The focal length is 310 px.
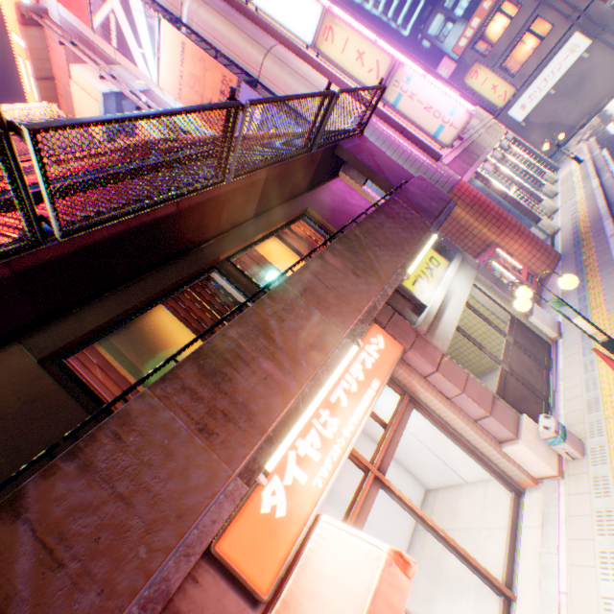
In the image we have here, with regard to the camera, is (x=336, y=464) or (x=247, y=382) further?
(x=336, y=464)

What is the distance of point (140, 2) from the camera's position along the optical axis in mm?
12812

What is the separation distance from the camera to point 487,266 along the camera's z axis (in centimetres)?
984

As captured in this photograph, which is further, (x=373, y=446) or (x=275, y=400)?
(x=373, y=446)

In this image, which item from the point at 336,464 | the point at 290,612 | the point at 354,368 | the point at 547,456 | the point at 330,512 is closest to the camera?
the point at 290,612

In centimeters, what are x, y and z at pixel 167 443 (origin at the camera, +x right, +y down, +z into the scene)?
(-113, 111, 249)

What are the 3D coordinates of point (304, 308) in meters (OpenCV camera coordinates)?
(-0.03, 0.02, 3.87)

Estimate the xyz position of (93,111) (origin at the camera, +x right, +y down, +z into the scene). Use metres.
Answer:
(-10.67, -9.76, 15.34)

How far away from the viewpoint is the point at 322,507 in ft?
22.0

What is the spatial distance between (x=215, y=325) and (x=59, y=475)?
1687mm

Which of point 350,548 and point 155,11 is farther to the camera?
point 155,11

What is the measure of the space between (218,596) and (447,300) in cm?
624

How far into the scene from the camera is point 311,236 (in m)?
7.52

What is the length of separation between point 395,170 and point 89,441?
810 cm

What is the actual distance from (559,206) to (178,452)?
19.2m

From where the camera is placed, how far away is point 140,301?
4504 millimetres

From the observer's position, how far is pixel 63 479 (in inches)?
84.2

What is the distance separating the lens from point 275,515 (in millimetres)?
3379

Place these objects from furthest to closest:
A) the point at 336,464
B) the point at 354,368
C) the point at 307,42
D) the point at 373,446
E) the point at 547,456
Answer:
the point at 307,42, the point at 373,446, the point at 547,456, the point at 354,368, the point at 336,464

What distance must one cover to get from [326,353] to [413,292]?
12.1ft

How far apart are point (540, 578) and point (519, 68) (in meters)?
36.3

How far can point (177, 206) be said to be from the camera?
433 centimetres

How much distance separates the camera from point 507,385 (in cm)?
630
